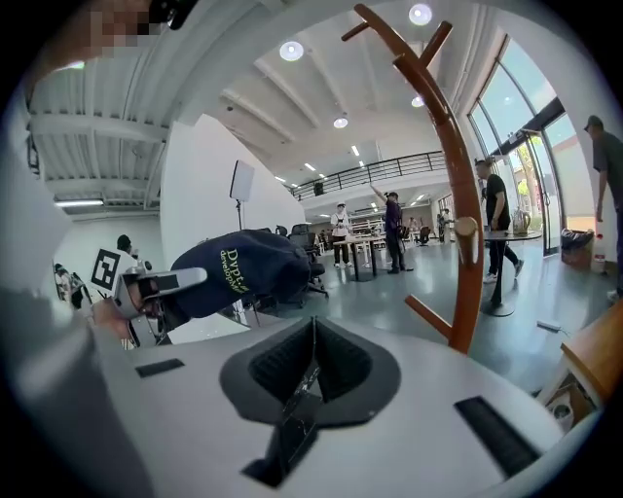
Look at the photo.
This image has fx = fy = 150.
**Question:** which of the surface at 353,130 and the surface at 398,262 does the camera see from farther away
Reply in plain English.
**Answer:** The surface at 353,130, I'd say.

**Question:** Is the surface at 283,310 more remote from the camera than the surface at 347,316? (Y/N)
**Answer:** Y

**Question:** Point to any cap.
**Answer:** 229,272

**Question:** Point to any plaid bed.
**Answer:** I can't see the plaid bed here.

